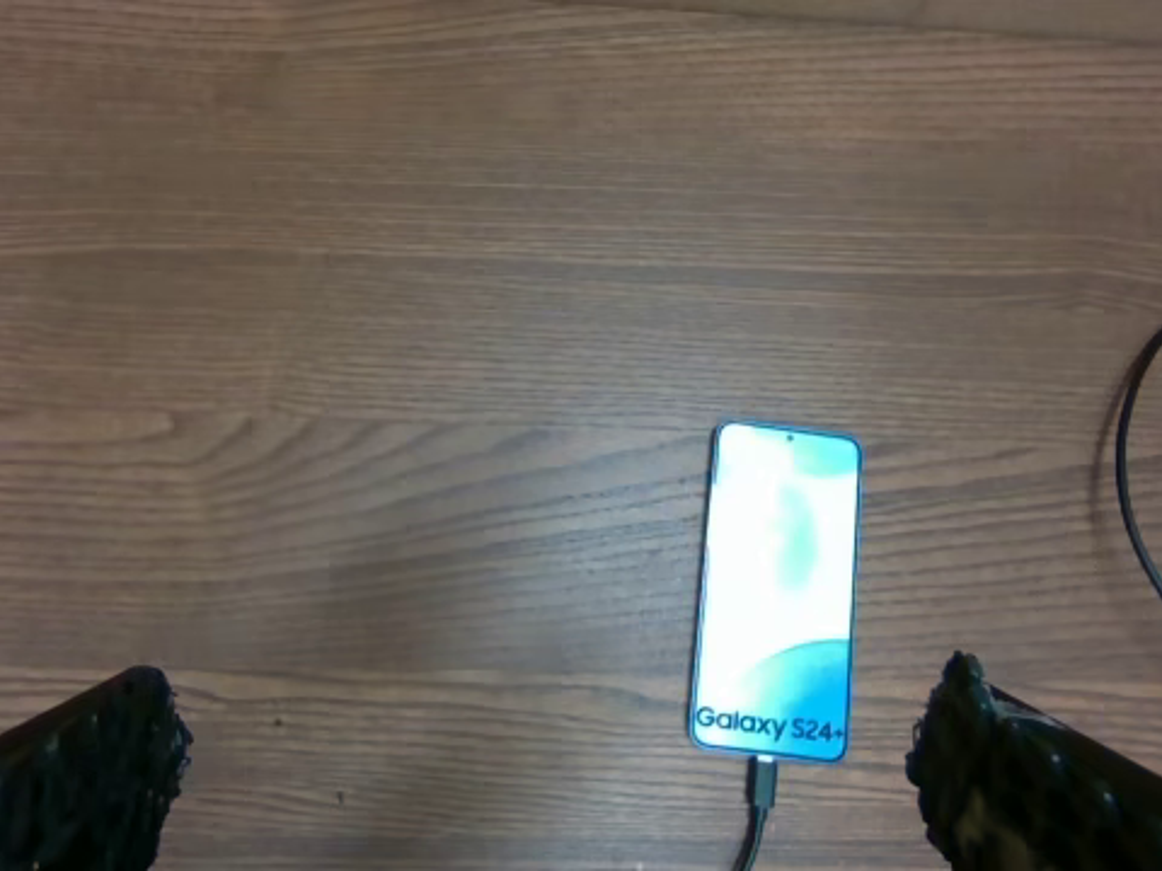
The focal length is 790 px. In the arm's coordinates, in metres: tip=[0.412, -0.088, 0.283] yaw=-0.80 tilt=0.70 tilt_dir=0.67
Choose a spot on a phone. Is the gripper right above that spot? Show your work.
Phone: pixel (785, 494)
Where the gripper would land: (508, 650)
Error right in the picture: about 0.136 m
Error up in the picture: about 0.077 m
Picture right, in the arm's axes = (cos(yaw), sin(yaw)) = (cos(-0.80), sin(-0.80)) = (0.697, -0.717)
Picture up, in the arm's axes = (-sin(yaw), cos(yaw)) = (0.717, 0.697)
Move = error right * picture right + error up * picture up = 0.136 * (0.697, -0.717) + 0.077 * (0.717, 0.697) = (0.150, -0.044) m
New position = tip + move = (0.412, -0.088) + (0.150, -0.044) = (0.562, -0.132) m
Distance to move = sqrt(0.150^2 + (-0.044)^2) = 0.156 m
Lined up (within 0.02 m)? 0.156 >= 0.02, so no
